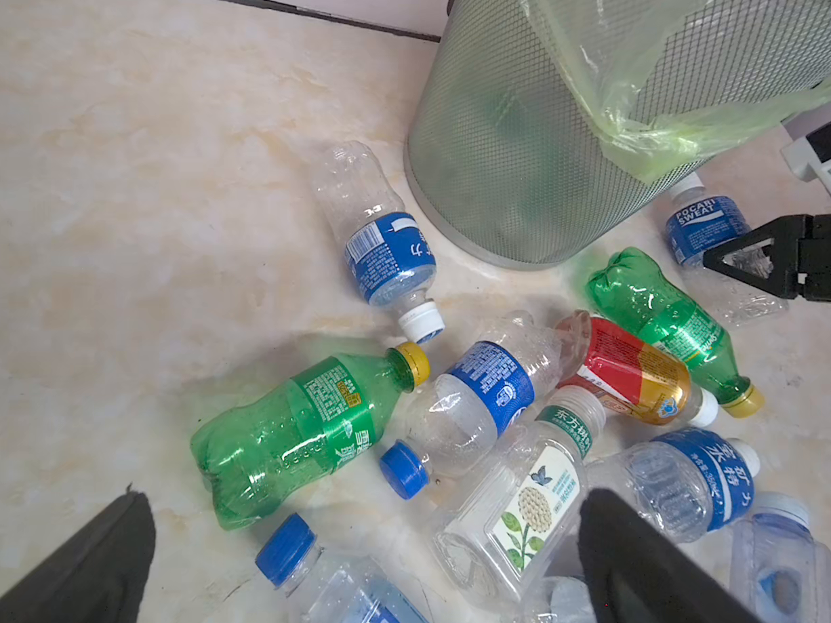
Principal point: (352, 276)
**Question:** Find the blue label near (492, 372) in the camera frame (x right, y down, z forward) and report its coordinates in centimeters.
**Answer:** 9.0, 7.2, 31.5

